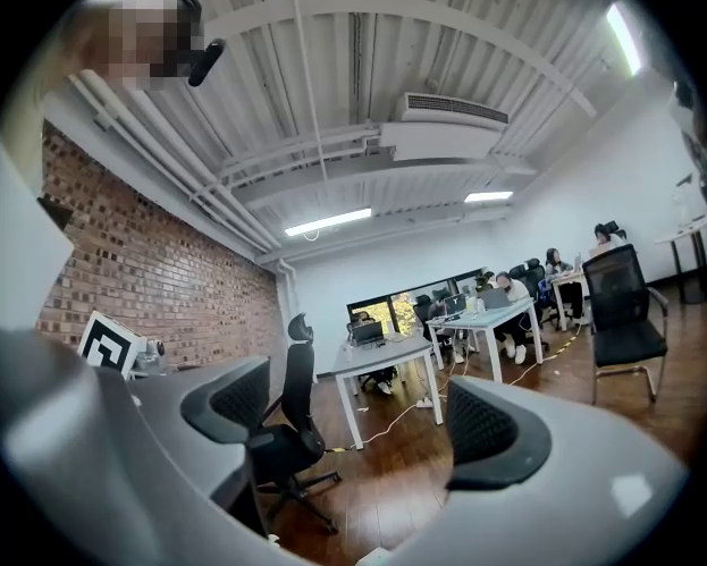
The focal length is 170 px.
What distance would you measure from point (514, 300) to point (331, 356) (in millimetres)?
2990

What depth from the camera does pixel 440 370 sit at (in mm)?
2108

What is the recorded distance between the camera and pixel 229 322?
1756 mm

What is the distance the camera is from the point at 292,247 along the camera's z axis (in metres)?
2.849

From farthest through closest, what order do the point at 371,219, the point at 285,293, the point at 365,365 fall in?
the point at 285,293 > the point at 371,219 > the point at 365,365

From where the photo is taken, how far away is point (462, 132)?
4.116 feet

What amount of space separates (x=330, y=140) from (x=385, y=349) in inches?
76.37

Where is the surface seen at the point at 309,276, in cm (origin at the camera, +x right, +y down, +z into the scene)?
(-89.4, -13.6, 341.1)

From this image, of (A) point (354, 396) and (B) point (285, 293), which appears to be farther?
(B) point (285, 293)

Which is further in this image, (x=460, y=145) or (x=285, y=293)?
(x=285, y=293)

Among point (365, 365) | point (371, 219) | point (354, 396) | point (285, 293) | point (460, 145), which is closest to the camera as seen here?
point (365, 365)

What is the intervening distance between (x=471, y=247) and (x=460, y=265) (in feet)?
1.949

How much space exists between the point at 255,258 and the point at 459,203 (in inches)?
165.50

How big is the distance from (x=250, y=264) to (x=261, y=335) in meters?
1.129

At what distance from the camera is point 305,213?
266.1cm

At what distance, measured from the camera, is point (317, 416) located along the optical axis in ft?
5.648

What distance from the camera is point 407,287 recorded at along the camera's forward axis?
340.5cm

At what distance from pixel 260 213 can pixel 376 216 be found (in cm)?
211.6

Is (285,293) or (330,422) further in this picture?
(285,293)

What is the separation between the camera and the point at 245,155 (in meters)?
1.278

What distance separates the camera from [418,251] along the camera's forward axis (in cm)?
351.5

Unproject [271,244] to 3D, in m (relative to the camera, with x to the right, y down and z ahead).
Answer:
(-1.340, -0.628, 2.630)

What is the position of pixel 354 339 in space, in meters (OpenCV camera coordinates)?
(0.013, 0.680, 2.006)
